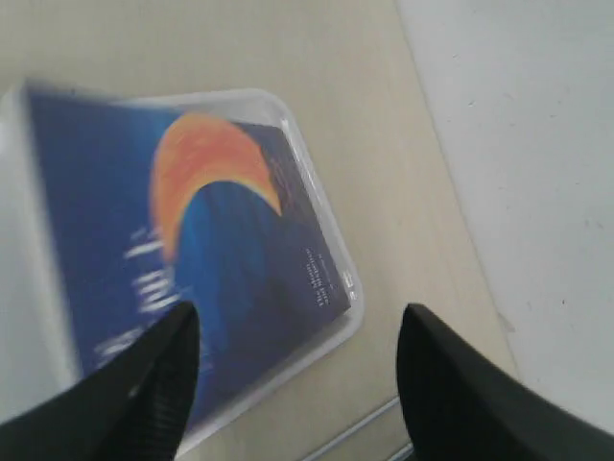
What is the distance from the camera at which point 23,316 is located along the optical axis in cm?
23.1

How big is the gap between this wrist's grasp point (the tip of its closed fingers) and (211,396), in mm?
176

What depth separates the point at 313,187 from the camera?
370 millimetres

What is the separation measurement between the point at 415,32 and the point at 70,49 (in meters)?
0.37

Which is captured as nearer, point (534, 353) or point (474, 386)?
point (474, 386)

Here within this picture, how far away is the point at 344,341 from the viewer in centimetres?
35.3

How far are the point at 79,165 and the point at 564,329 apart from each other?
0.43 meters

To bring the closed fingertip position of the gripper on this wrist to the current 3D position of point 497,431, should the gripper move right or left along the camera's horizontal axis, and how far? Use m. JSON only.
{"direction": "right", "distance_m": 0.028}

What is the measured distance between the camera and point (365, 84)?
462 millimetres

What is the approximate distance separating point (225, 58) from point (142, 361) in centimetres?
31.1

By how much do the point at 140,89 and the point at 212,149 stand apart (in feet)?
0.19

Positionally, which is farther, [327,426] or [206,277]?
[327,426]

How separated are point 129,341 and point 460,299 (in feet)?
1.04

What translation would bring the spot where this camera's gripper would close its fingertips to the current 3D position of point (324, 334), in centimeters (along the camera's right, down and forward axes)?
(1.4, 5.6, 21.7)

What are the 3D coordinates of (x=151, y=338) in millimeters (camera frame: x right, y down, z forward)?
(-31, 25, 95)

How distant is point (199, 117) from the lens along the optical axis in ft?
1.06

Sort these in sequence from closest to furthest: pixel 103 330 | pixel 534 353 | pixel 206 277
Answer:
pixel 103 330, pixel 206 277, pixel 534 353

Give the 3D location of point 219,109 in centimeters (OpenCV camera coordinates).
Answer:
(-6.1, -7.2, 33.7)

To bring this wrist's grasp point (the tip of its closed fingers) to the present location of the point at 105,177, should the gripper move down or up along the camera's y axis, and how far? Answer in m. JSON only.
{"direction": "up", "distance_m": 0.051}

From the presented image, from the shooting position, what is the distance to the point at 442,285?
0.44m

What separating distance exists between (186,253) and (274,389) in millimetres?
104

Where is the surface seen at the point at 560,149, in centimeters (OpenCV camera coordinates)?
(22.7, -5.5, 42.5)

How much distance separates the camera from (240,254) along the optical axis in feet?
1.02

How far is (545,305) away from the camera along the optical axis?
45.2cm

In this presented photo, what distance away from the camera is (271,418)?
29.8 centimetres

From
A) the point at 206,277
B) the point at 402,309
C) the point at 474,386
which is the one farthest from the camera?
the point at 402,309

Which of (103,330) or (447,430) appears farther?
(103,330)
